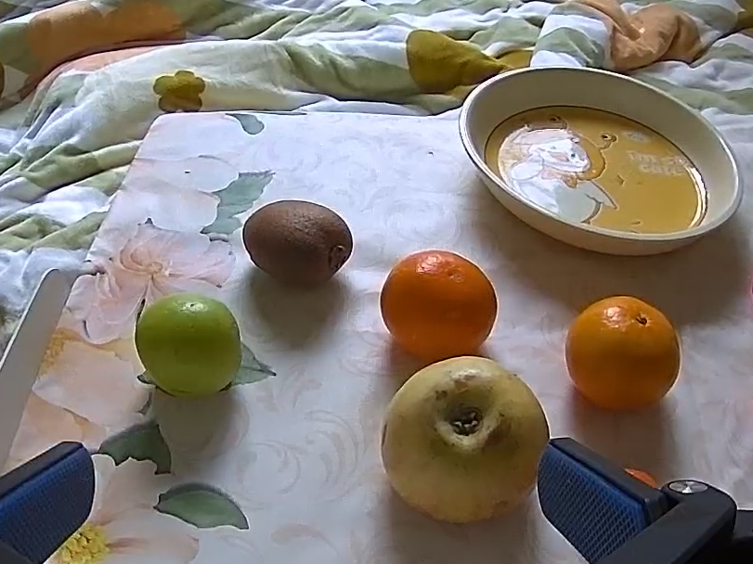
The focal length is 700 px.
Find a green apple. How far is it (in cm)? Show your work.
Pixel: (188, 343)
Opposite edges: (135, 344), (240, 344)
Apparent size = 240 − 135 = 105 px
Physical size ≈ 5.0 cm
Depth = focal length × physical size ÷ apparent size = 700 × 5.0 ÷ 105 = 33.3 cm
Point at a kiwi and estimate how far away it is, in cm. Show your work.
Pixel: (297, 242)
Opposite edges: (263, 206), (333, 275)
Apparent size = √((333 − 263)² + (275 − 206)²) = 98 px
Physical size ≈ 5.4 cm
Depth = focal length × physical size ÷ apparent size = 700 × 5.4 ÷ 98 = 38.6 cm
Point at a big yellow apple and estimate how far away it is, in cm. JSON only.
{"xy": [462, 437], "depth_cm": 26.2}
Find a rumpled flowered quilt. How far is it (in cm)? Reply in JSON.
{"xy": [34, 108], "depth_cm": 88.6}
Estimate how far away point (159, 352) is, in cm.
31.6
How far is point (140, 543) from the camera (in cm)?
28.9
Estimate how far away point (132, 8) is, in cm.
93.0
